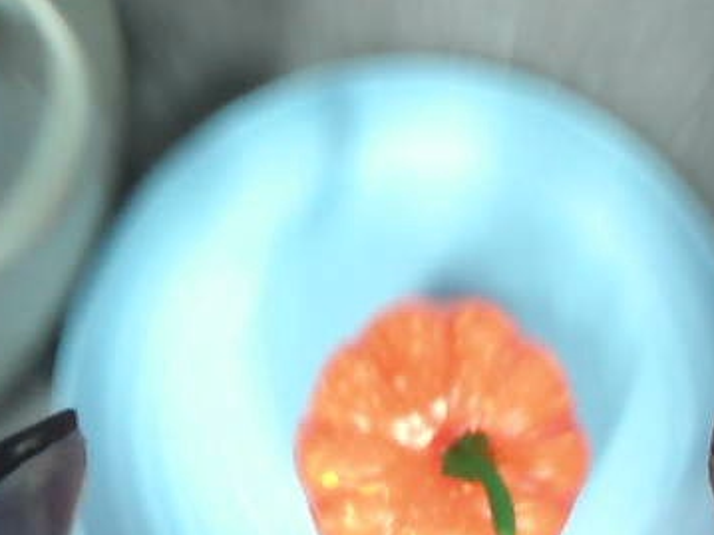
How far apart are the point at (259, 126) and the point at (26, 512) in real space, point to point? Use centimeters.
18.0 cm
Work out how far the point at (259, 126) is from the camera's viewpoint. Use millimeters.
276 mm
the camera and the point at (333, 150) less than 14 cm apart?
no
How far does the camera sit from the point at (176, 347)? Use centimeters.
28.3 cm
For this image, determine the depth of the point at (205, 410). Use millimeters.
281 mm
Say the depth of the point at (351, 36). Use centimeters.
30.3 cm
